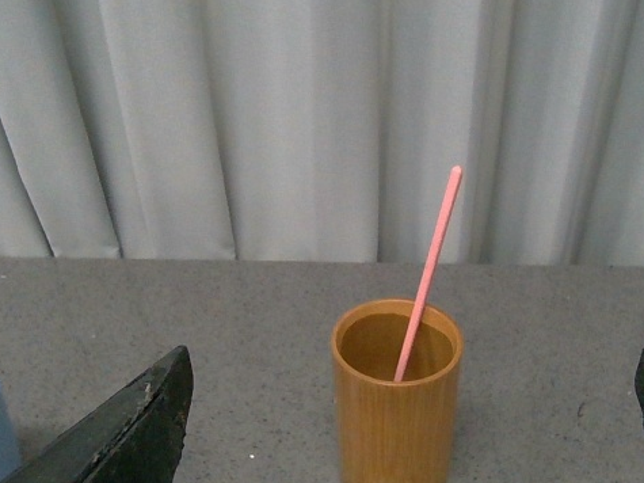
<question>Estimate the real-world distance between the surface at [509, 187] and the surface at [53, 220]. In mm, please.</question>
<answer>537 mm</answer>
<question>Okay, the surface at [301, 63] versus the surface at [53, 220]: which one's closer to the camera?</question>
<answer>the surface at [301, 63]</answer>
<question>Guess how far the surface at [613, 182] is from the lens. In mm, please.</question>
<answer>629 mm</answer>
<question>What distance separates the surface at [301, 63] from the surface at [163, 42]? In mm, please.</question>
<answer>132 mm</answer>
